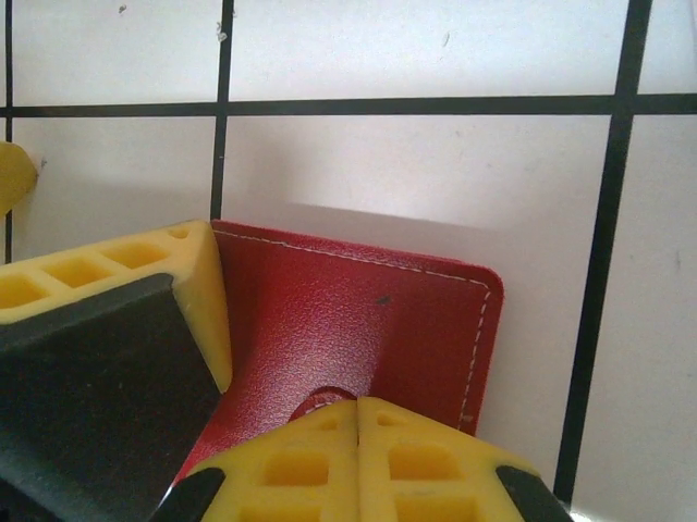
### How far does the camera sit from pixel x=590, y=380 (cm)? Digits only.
9.1

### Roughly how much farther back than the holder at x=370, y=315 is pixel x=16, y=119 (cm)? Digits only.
6.3

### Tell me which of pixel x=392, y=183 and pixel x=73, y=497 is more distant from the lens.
pixel x=392, y=183

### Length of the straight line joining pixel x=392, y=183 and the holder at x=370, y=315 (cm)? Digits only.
3.3

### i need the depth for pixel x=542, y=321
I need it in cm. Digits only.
9.4

